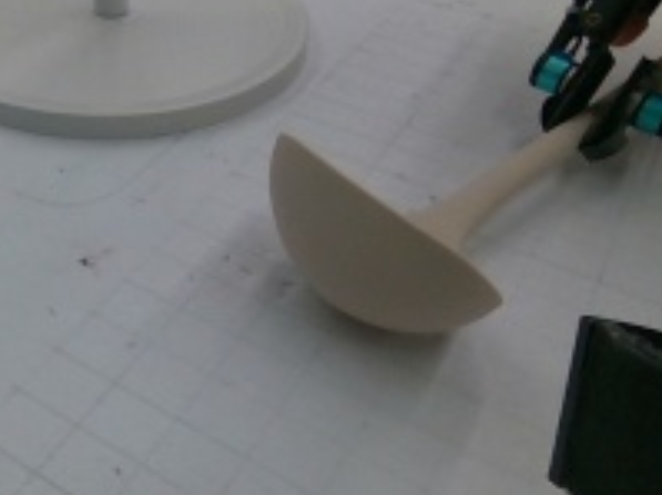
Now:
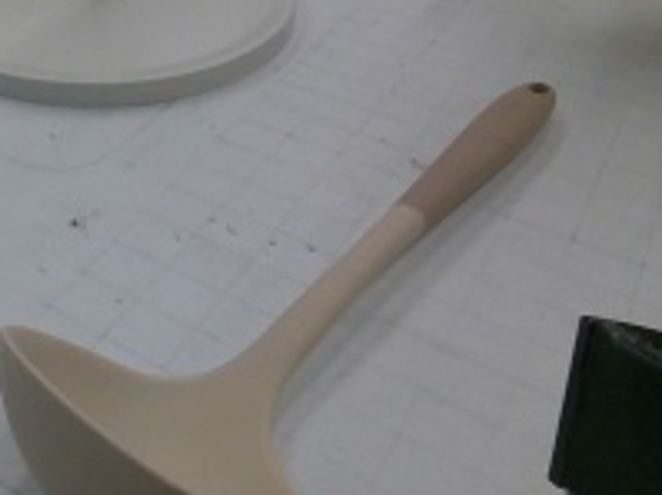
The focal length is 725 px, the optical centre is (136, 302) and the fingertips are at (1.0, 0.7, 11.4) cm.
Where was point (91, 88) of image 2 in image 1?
[100, 119]
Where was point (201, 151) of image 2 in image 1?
[213, 186]
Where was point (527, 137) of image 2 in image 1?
[548, 174]
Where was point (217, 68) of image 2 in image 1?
[230, 99]
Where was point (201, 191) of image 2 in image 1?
[214, 228]
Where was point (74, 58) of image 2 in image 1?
[83, 89]
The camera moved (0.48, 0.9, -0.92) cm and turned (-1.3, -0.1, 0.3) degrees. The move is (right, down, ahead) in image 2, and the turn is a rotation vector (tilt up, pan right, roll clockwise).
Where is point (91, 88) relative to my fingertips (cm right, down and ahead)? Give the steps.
In image 1: (100, 119)
Lens distortion: small
Corrected for the turn = (100, 119) rotated by (1.3, 0.1, -0.3) degrees = (100, 102)
Shift in y = 102 - 88 = 14 px
Pixels from centre = 102 - 302 = -200 px
Depth = (focal length * move down - pixels from centre * move ahead) / shift = (725 * 0.9 - (-200) * (-0.92)) / 14 = (652.5 - 184) / 14 = 468.5 / 14 = 33.5 cm
Right of the camera = (x - centre x) * depth / focal length = (91 - 136) * 33.5 / 725 = -2.1 cm
Down from the camera = (y - centre y) * depth / focal length = (88 - 302) * 33.5 / 725 = -9.9 cm
From the fingertips = (right, down, depth) - fingertips = (-2.1, -9.9, 33.5) - (1.0, 0.7, 11.4) = (-3.1, -10.6, 22.1) cm
Would the fingertips close on that exact spot? no
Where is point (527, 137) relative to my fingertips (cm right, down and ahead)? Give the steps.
In image 1: (548, 174)
Lens distortion: small
Corrected for the turn = (548, 174) rotated by (1.3, 0.1, -0.3) degrees = (551, 155)
Shift in x = 551 - 527 = 24 px
Pixels from centre = 551 - 136 = 415 px
Depth = (focal length * move right - pixels from centre * move ahead) / shift = (725 * 0.48 - 415 * (-0.92)) / 24 = (348 - (-381.8)) / 24 = 729.8 / 24 = 30.4 cm
Right of the camera = (x - centre x) * depth / focal length = (527 - 136) * 30.4 / 725 = 16.4 cm
Down from the camera = (y - centre y) * depth / focal length = (137 - 302) * 30.4 / 725 = -6.9 cm
From the fingertips = (right, down, depth) - fingertips = (16.4, -6.9, 30.4) - (1.0, 0.7, 11.4) = (15.4, -7.6, 19.0) cm
Would the fingertips close on that exact spot? no
